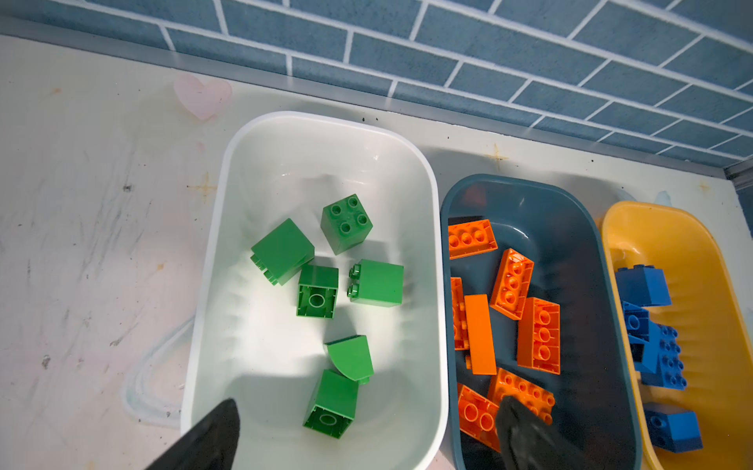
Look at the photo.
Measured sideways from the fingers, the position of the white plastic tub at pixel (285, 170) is 74 millimeters left.
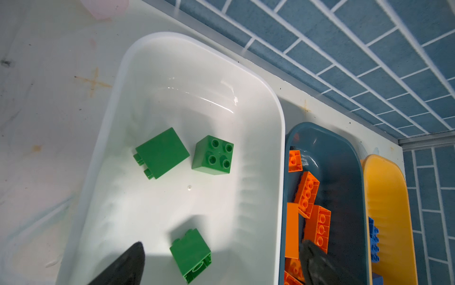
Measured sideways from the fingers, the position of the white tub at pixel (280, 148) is 67 millimeters right.
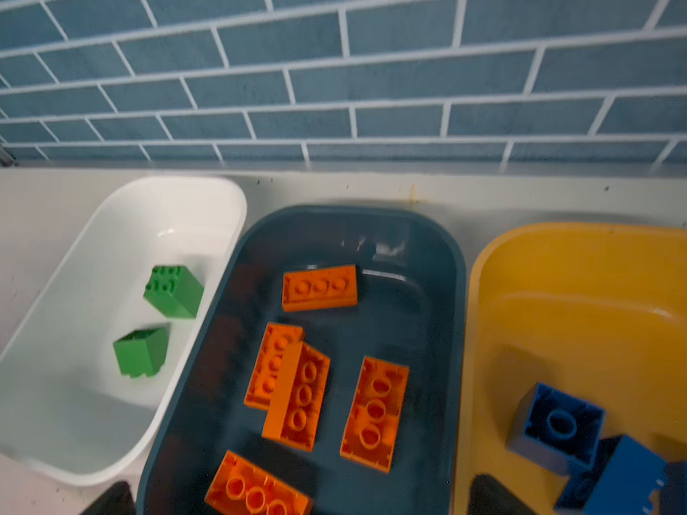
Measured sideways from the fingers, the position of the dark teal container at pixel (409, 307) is 94 millimeters right.
